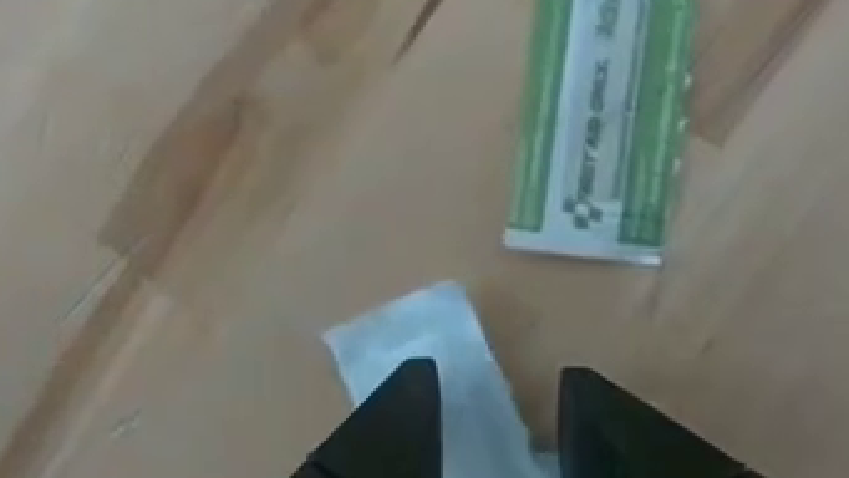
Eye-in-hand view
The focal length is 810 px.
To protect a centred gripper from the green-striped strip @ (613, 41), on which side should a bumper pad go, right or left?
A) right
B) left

A

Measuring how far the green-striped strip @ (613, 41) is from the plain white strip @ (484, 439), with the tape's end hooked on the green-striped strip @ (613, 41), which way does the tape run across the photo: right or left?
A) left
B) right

A

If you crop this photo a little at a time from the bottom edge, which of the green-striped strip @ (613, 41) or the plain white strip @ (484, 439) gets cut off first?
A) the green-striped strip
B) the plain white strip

B

